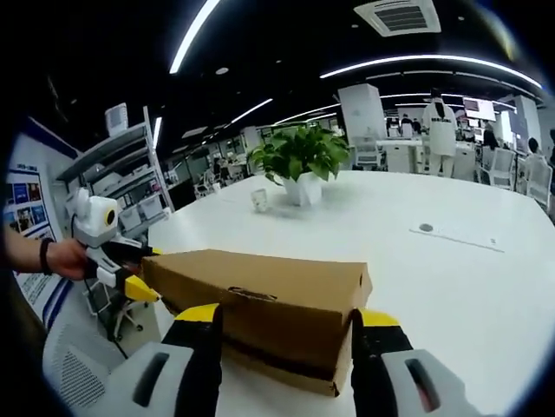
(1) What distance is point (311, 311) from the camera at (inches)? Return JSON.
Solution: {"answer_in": 3.7}
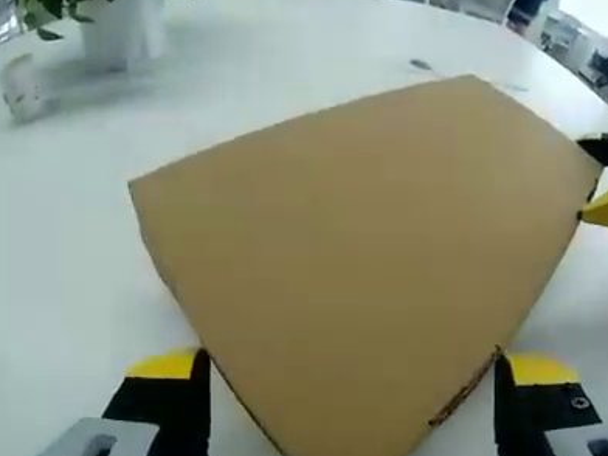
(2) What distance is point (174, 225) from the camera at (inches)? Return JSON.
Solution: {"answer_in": 5.0}
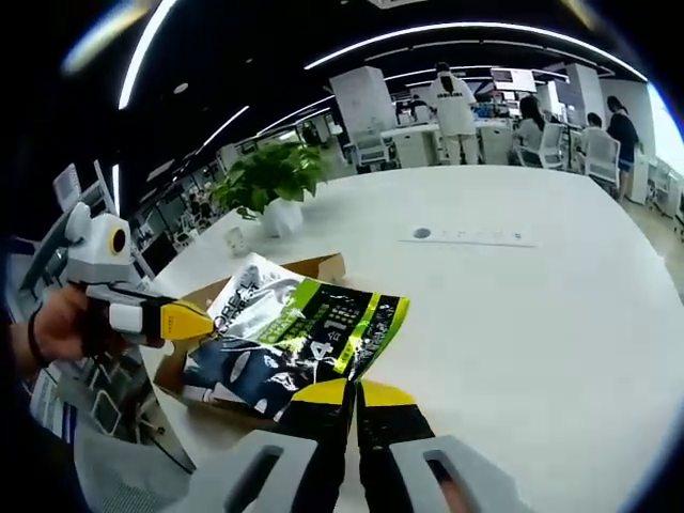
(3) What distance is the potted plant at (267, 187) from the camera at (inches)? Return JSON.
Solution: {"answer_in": 22.9}
